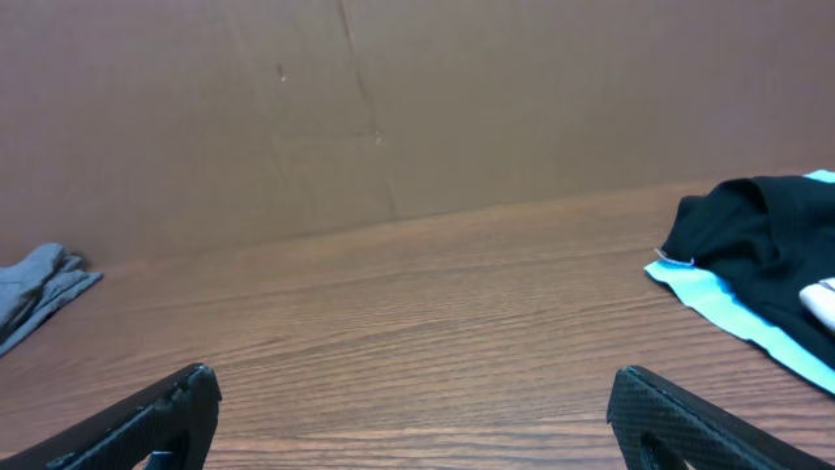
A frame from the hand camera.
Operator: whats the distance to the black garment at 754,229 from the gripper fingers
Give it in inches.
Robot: 15.3 inches.
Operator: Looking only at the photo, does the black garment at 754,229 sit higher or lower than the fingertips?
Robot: Higher.
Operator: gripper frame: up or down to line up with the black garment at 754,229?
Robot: Down.
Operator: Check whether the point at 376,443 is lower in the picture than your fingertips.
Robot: Yes.
